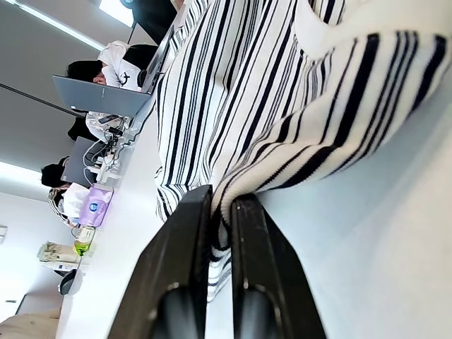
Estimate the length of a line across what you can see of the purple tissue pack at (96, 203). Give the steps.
Actual size ≈ 15.2 cm
Edge pixels: (88, 225), (103, 186)
Size in the image = √((103 - 88)² + (225 - 186)²) = 42 px
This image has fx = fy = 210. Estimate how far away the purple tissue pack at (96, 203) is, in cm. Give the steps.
Distance from the camera = focal length · actual size / size in the image = 210 · 15.2 / 42 = 76.0 cm
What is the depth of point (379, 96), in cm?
8.4
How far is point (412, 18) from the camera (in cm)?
8.3
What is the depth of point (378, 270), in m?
0.080
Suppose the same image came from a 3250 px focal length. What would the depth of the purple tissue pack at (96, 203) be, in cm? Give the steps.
Distance from the camera = focal length · actual size / size in the image = 3250 · 15.2 / 42 = 1176.2 cm
